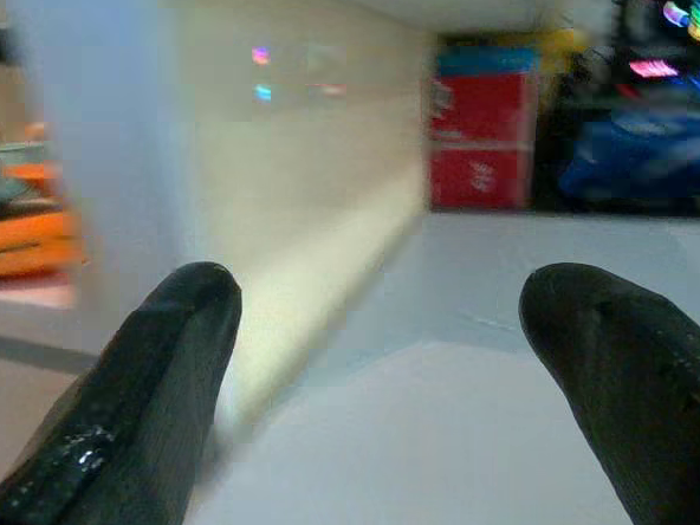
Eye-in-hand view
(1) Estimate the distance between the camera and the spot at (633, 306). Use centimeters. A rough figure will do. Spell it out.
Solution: Seven centimetres.
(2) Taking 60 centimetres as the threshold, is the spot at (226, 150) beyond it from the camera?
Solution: No.
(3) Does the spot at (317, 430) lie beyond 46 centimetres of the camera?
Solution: No.
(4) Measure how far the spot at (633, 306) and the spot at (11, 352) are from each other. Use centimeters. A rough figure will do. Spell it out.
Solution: Forty-three centimetres.
